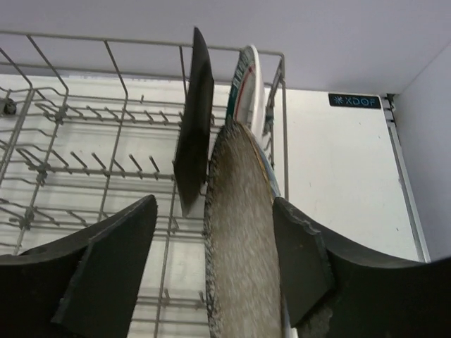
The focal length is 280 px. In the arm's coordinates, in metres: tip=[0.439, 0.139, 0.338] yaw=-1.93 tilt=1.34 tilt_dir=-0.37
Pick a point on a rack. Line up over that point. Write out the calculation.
Rack: pixel (88, 142)
Going straight down, the gripper lands at: (215, 263)
Error right in the image ≈ -0.240 m
Error up in the image ≈ 0.219 m
Image right, in the arm's axes = (cos(yaw), sin(yaw)) = (cos(-1.93), sin(-1.93)) = (-0.352, -0.936)
Image up, in the arm's axes = (-sin(yaw), cos(yaw)) = (0.936, -0.352)
Move = error right · image right + error up · image up = -0.240 · (-0.352, -0.936) + 0.219 · (0.936, -0.352) = (0.289, 0.148) m
New position = tip + move = (0.439, 0.139) + (0.289, 0.148) = (0.728, 0.287) m
Length of the move = √(0.289² + 0.148²) = 0.325 m
Lined up before the move (within 0.02 m)? 0.325 ≥ 0.02, so no
